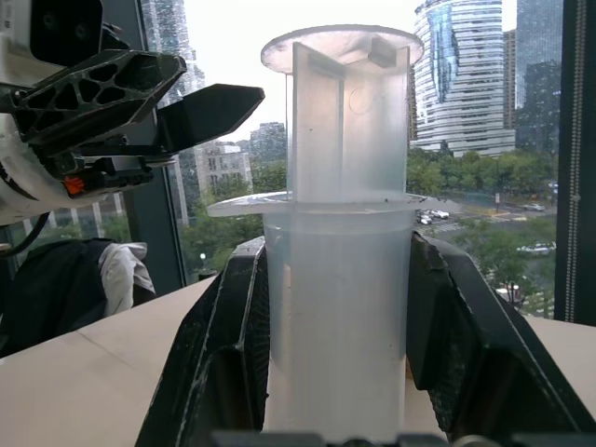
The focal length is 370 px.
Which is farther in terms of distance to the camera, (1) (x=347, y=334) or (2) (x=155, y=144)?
(2) (x=155, y=144)

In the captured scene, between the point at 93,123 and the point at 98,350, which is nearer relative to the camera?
the point at 93,123

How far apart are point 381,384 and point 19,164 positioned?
0.173m

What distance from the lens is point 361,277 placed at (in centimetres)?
7.8

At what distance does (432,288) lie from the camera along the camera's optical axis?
0.224ft

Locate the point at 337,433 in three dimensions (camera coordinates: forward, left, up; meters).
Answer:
(0.086, -0.011, -0.050)

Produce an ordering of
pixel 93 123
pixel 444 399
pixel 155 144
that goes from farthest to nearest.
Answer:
1. pixel 155 144
2. pixel 93 123
3. pixel 444 399

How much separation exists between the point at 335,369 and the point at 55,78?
12.2 centimetres

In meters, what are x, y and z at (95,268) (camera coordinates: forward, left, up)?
(0.866, 0.465, -0.107)

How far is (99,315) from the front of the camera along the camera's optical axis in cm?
82.7

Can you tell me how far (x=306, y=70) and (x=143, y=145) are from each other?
138mm

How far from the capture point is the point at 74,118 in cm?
11.9

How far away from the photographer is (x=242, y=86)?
0.183 meters

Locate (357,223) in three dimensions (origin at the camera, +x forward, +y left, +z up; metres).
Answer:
(0.076, -0.013, 0.000)

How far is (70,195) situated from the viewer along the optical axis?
185 millimetres

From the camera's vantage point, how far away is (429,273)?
0.070 meters

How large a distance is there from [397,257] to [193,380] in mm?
48

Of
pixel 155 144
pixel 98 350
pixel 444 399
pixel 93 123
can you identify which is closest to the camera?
pixel 444 399

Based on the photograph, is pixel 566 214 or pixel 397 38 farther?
pixel 566 214

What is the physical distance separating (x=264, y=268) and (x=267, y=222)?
1.1cm

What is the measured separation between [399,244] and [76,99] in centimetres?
11.0

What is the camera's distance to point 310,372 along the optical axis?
0.279 feet

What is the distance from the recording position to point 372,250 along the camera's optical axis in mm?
77
